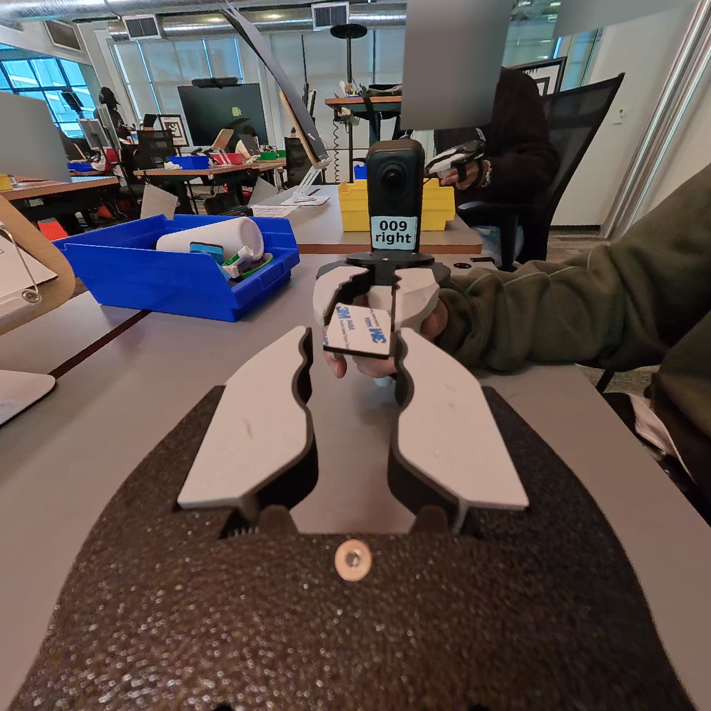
[request] How far back from the lens is the point at <160, 210>?
[A] 474.0 cm [B] 291.8 cm [C] 770.0 cm
[reply] [B]
[request] Give me the range from the camera to the point at <161, 341>.
[A] 28.2 cm [B] 39.5 cm
[reply] [B]
[request] How far does the camera sit from the point at <13, 351>?
[A] 8.1 cm [B] 83.5 cm [C] 38.4 cm [D] 17.7 cm
[reply] [C]
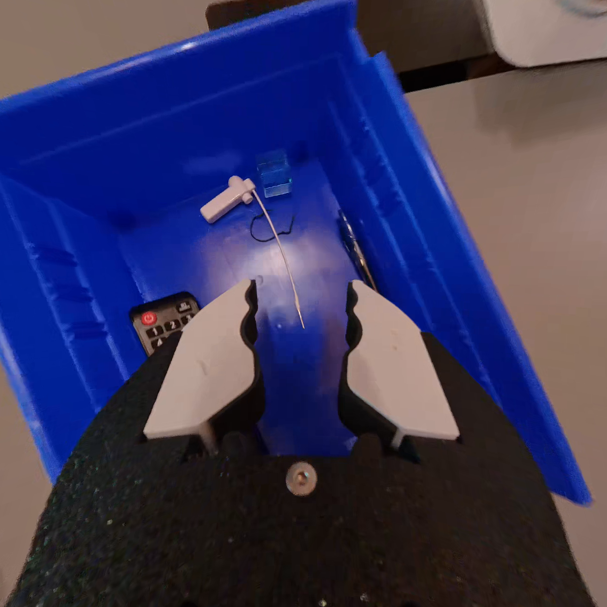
[request] How far back from the lens is the point at <63, 153>?
[A] 9.1 cm [B] 6.0 cm [C] 21.3 cm [D] 13.9 cm
[reply] [D]
[request] Give me the range from the camera to the point at <10, 236>.
[A] 12.6 cm [B] 8.3 cm [C] 3.6 cm [D] 5.5 cm
[reply] [A]
[request] How far does the camera sit from the point at <598, 468>?
[A] 14.4 cm [B] 23.5 cm
[reply] [B]
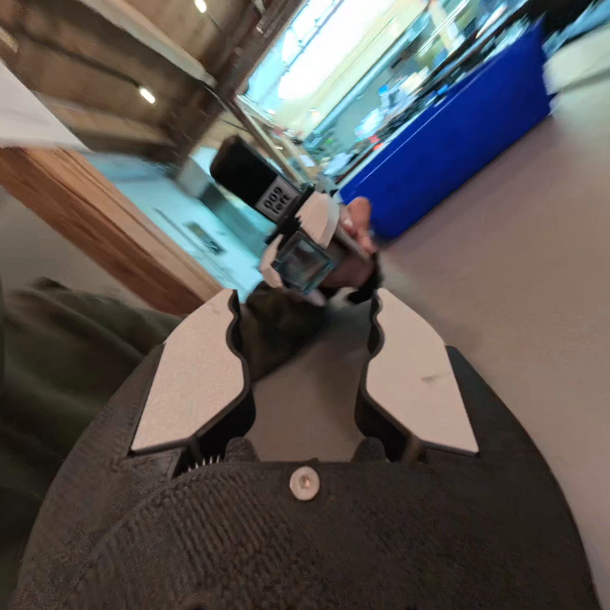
[request] How far back from the lens is the point at <240, 19>?
[A] 233.7 cm [B] 384.9 cm
[reply] [B]
[request] Give me the range from the camera to the point at <345, 71>.
[A] 743.3 cm [B] 483.7 cm
[reply] [B]
[request] How far does the camera sit from the point at <137, 13>?
[A] 267.3 cm [B] 85.2 cm [C] 150.9 cm
[reply] [A]
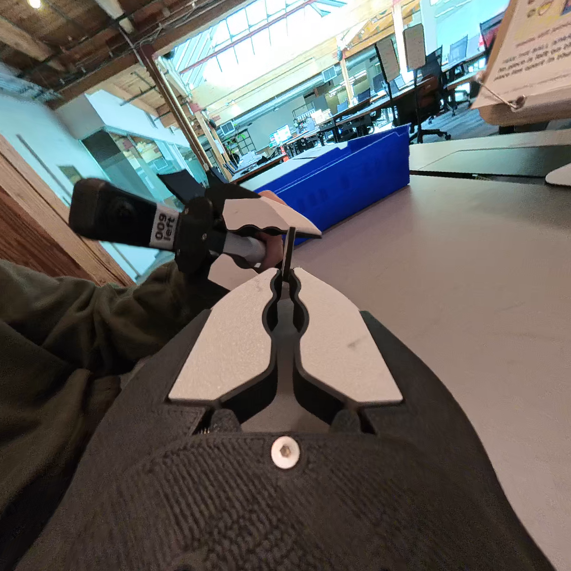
[request] How far back from the lens is the point at <438, 78>?
[A] 501.0 cm [B] 902.0 cm [C] 278.3 cm
[reply] [C]
[request] Give me the range from the camera to the point at <354, 346>.
[A] 5.1 cm [B] 8.0 cm
[reply] [B]
[request] How far does the camera sit from the point at <89, 126>?
[A] 419.4 cm [B] 95.3 cm [C] 45.4 cm [D] 199.9 cm
[reply] [A]
